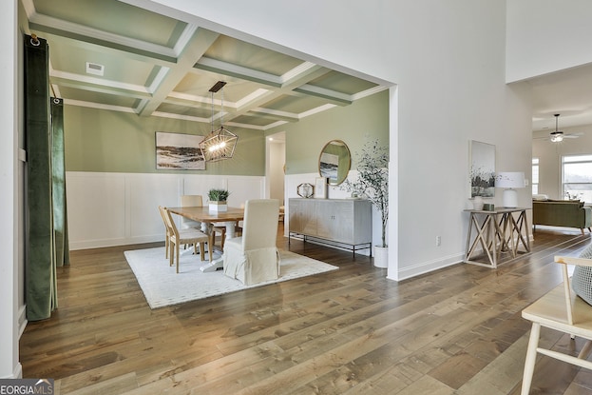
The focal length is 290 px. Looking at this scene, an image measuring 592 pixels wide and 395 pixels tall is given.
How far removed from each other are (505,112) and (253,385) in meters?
5.81

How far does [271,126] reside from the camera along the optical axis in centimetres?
730

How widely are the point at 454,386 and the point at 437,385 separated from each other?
88 millimetres

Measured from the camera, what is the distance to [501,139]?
16.7 feet

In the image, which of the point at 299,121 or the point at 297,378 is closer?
the point at 297,378

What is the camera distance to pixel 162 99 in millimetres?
4761

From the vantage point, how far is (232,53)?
3.48 meters

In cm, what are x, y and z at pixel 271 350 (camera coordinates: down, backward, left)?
(103, -199, 17)

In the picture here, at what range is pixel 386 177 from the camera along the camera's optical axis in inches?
179

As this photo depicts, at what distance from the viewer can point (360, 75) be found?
10.4 ft

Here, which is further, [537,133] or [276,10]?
[537,133]

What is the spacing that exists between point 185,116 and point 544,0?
6.62 metres

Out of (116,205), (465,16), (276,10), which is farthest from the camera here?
(116,205)

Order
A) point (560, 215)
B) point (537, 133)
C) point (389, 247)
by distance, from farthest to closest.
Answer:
point (537, 133) > point (560, 215) > point (389, 247)

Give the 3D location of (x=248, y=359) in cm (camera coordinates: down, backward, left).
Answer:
(103, -190, 30)

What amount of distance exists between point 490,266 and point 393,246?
164 centimetres

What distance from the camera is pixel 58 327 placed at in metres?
2.35

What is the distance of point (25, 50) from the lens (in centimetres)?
233

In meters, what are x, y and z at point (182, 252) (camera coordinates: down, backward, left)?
(0.88, -4.73, 1.81)

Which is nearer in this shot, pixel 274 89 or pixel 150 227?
pixel 274 89

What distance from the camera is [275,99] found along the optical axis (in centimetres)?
530

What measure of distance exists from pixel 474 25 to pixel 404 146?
266 cm

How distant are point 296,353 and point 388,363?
580mm
